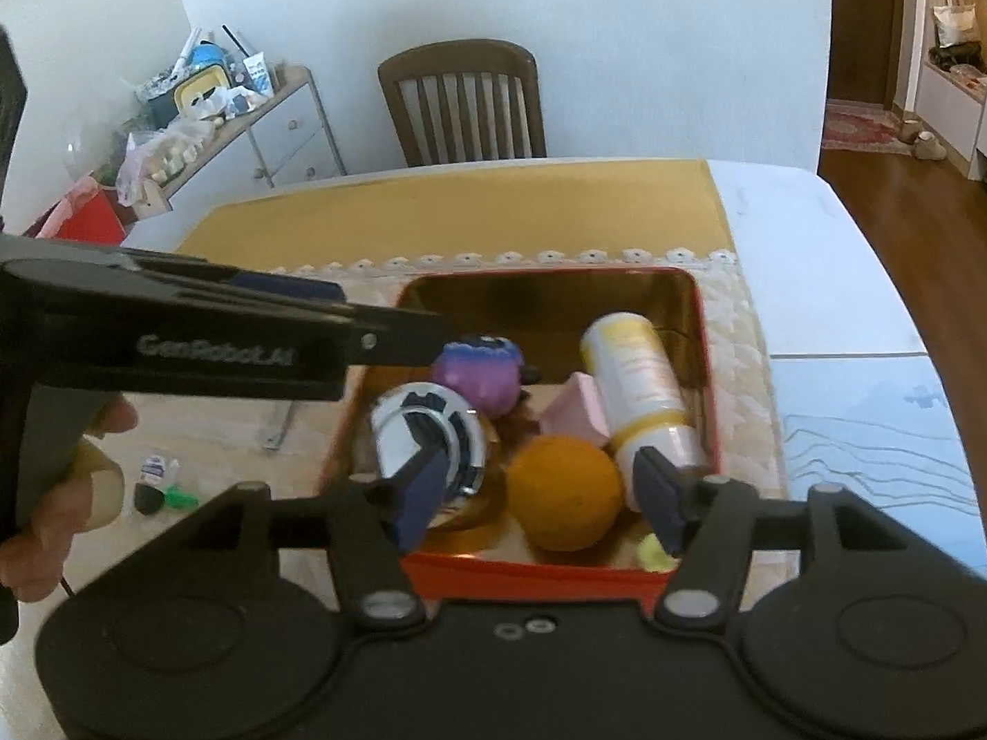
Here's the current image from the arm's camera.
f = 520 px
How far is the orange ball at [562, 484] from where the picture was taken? 21.3 centimetres.
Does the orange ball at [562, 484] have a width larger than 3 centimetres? Yes.
